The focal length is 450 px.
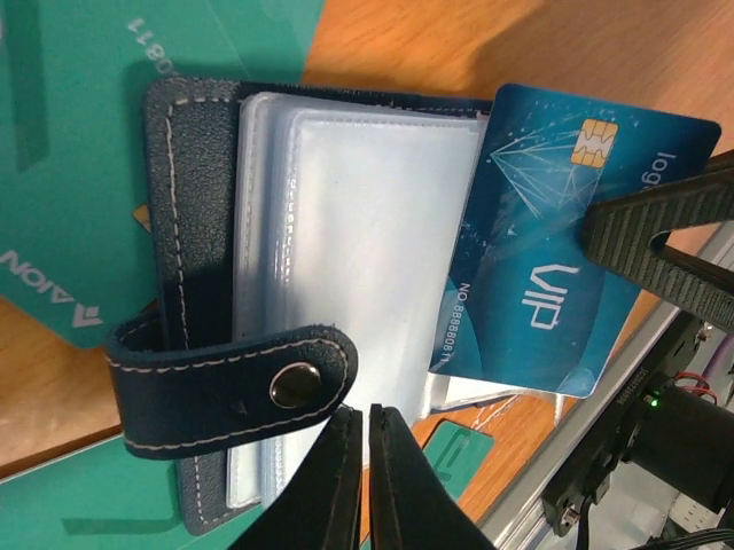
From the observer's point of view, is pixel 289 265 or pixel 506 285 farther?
pixel 506 285

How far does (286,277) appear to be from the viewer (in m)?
0.09

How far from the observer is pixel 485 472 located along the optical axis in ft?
0.71

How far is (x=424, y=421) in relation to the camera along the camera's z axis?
0.536 feet

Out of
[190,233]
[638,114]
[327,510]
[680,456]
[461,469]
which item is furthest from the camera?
[680,456]

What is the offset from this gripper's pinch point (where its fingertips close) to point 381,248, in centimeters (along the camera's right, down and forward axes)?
(0.3, -3.9, 0.8)

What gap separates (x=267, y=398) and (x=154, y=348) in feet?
0.08

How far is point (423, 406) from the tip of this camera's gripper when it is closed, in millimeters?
53

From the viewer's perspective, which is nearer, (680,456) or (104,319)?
(104,319)

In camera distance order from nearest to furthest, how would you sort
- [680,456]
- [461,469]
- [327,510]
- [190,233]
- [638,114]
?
[327,510]
[190,233]
[638,114]
[461,469]
[680,456]

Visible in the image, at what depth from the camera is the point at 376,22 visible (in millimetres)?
93

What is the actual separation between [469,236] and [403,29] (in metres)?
0.06

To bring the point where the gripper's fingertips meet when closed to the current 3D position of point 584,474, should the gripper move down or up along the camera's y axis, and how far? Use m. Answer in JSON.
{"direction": "down", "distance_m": 0.097}

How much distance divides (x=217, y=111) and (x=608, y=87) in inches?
5.73

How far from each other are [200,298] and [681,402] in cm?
32.8

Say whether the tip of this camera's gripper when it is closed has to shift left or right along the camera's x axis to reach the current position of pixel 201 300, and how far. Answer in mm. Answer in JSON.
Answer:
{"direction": "left", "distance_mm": 31}

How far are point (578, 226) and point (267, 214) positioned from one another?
0.08m

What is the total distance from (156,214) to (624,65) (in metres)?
0.17

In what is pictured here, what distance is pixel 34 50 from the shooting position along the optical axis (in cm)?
6.1

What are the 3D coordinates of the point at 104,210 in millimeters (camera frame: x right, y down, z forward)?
(-43, -10, 73)

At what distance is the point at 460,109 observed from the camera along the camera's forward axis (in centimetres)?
11.1

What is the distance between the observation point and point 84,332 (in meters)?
0.08

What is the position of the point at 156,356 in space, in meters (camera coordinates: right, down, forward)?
(-0.032, 0.013, 0.069)

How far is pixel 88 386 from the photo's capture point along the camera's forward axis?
0.08m

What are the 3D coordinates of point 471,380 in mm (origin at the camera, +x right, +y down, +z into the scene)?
(36, 36, 147)

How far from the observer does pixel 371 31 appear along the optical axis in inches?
3.67

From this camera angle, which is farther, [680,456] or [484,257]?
[680,456]
